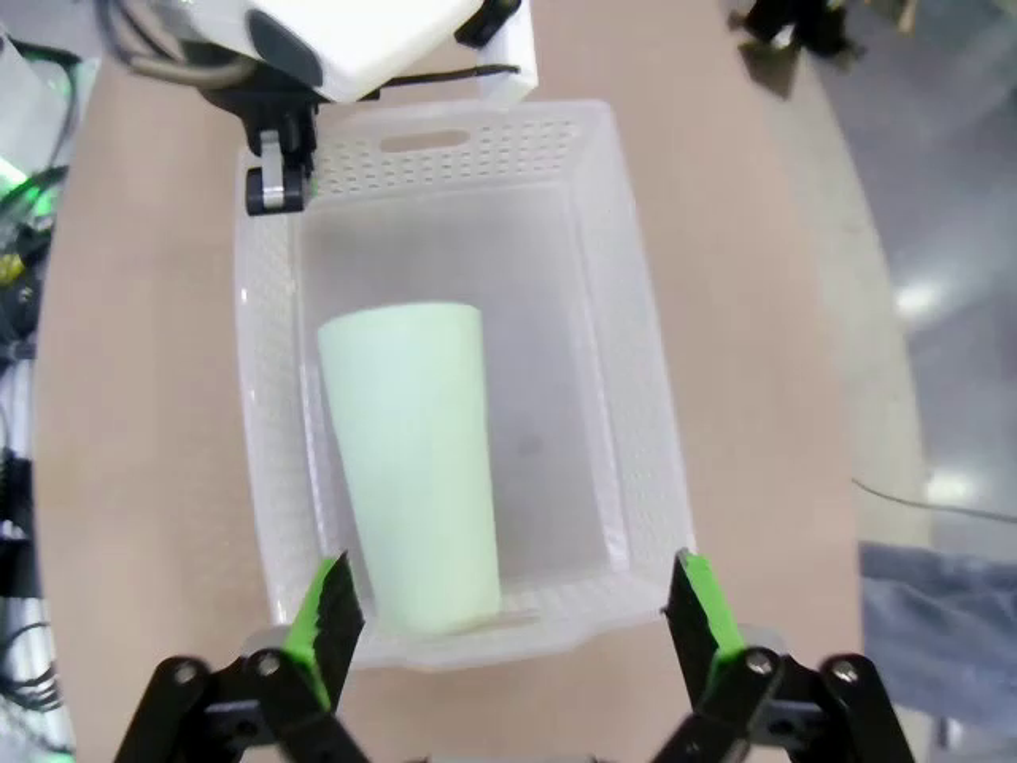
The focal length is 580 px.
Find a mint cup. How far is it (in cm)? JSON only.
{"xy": [404, 364], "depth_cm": 23.5}
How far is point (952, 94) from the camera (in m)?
1.659
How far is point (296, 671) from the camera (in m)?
0.090
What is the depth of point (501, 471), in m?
0.348
